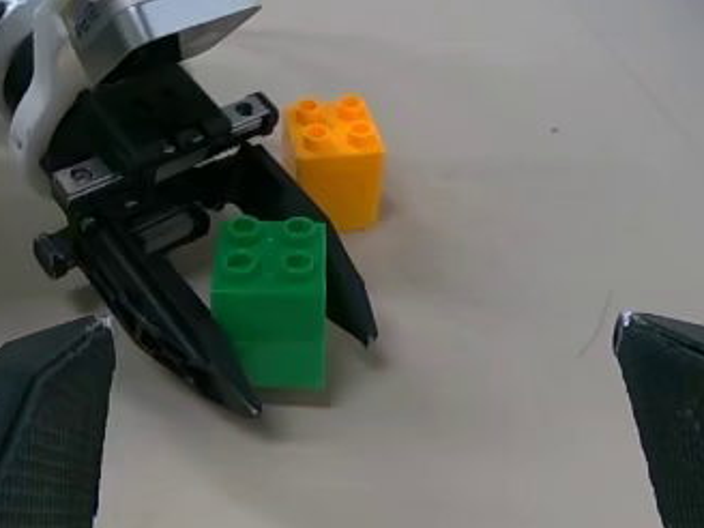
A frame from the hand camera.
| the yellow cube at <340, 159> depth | 25.5 cm |
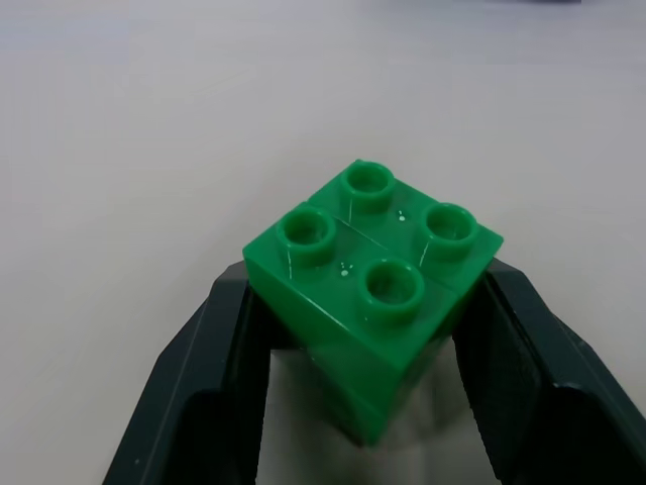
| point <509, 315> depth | 6.8 cm |
